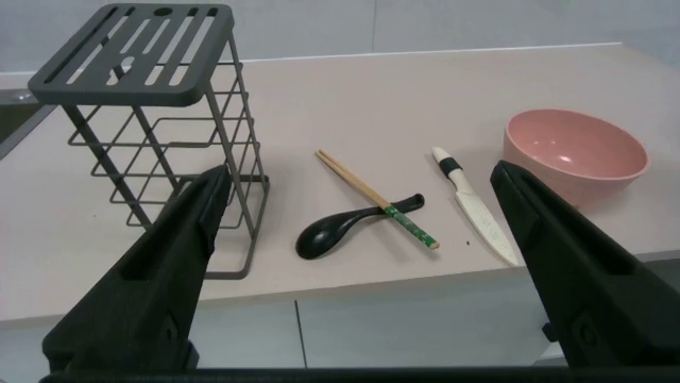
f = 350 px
In three-dimensional space, how far apart are the black spoon at (347, 227) and the white knife at (474, 204) (mm)? Leave out the unit.
156
In three-dimensional space, how far apart are the point at (252, 206) and the pink bowl at (574, 149) (mm)? Leave out the unit.
416
In three-dimensional space, how far apart are the point at (472, 182) and the point at (135, 163) (mm)? Leave out the unit.
453
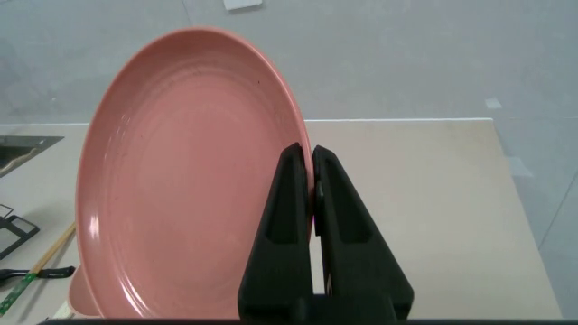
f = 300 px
In three-dimensional space, how far apart are the point at (123, 29) and the pink plate at (181, 171) (mm)? Leave out the unit.
764
In three-dimensional space, how far apart are the point at (93, 46) and the point at (391, 41) (mm)? Leave out the unit.
800
In three-dimensional space, how far apart are the point at (497, 236) and the point at (58, 117) (mm)? Leave out the unit.
1344
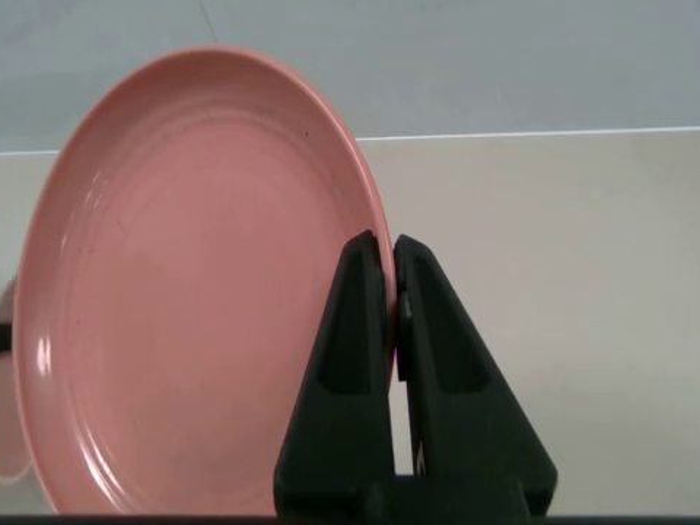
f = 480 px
In three-dimensional space, how far apart are the pink plate at (181, 277) and the point at (460, 263) (mm)? Leave out the unit.
332
In three-dimensional space, how far apart are the point at (673, 271) and the point at (428, 145) (mm)? Leave out the unit.
322
In three-dimensional space, how far apart are the point at (694, 133) and the point at (223, 499) (mm)? Leave out the unit.
593
